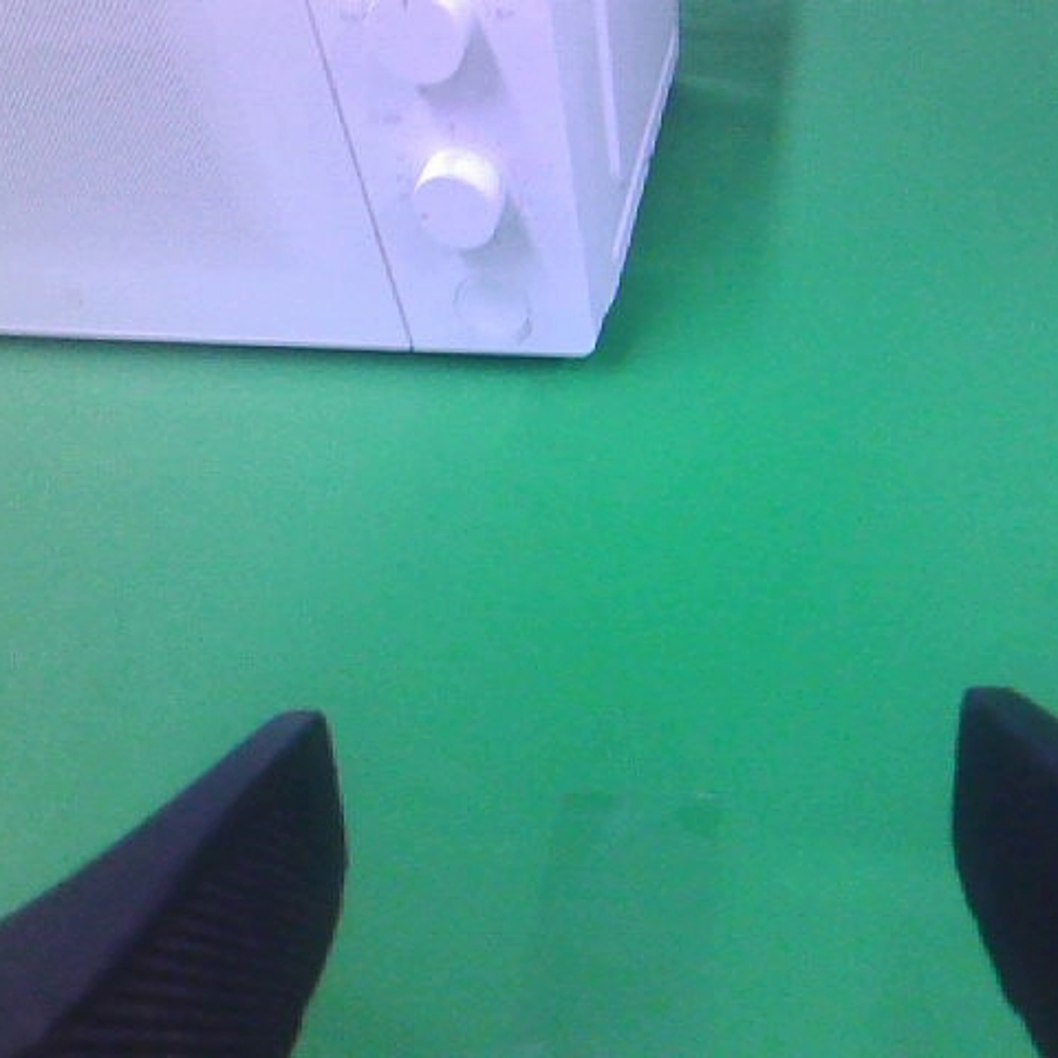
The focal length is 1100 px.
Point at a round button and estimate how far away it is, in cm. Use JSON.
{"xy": [457, 197], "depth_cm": 44.2}
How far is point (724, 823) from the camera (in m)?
0.38
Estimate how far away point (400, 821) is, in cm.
38.7
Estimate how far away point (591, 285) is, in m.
0.50
